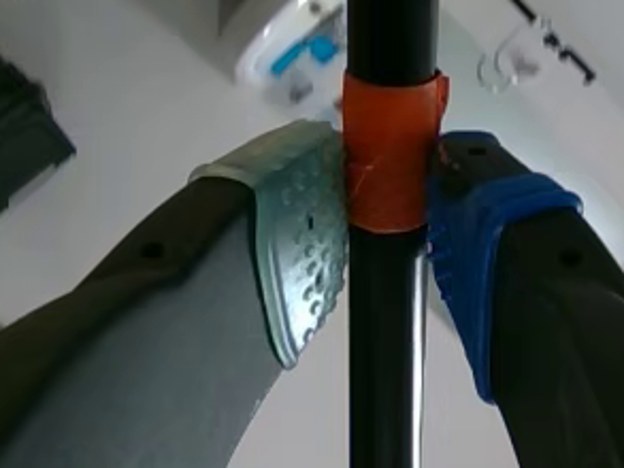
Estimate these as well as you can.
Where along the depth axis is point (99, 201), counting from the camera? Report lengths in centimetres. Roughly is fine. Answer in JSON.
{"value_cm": 213}
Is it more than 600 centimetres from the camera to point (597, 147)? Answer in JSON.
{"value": false}
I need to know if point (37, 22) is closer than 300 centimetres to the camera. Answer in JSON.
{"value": true}
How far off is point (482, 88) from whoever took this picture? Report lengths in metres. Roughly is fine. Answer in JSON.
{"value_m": 2.30}
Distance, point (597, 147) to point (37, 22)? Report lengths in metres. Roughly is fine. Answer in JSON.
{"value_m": 1.53}
